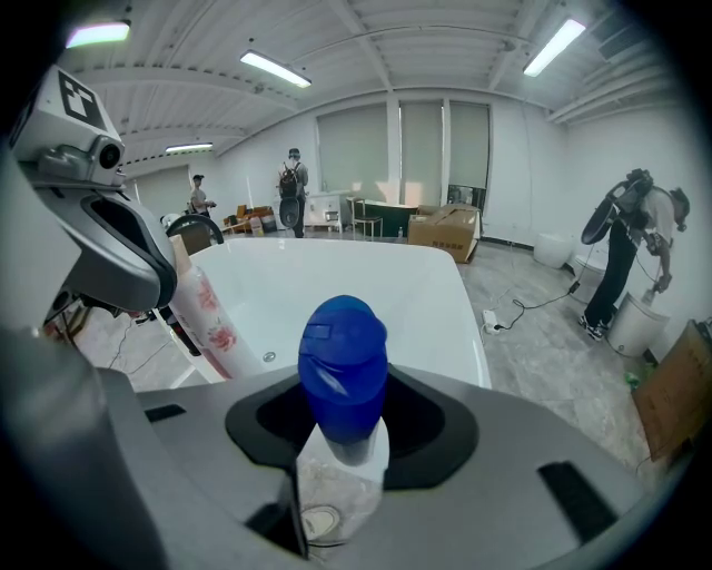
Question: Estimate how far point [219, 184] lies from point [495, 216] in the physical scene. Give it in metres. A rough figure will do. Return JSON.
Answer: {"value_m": 8.2}

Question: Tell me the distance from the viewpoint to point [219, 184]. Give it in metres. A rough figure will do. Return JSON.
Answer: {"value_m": 4.6}

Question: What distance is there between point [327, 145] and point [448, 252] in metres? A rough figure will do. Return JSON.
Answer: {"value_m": 3.4}

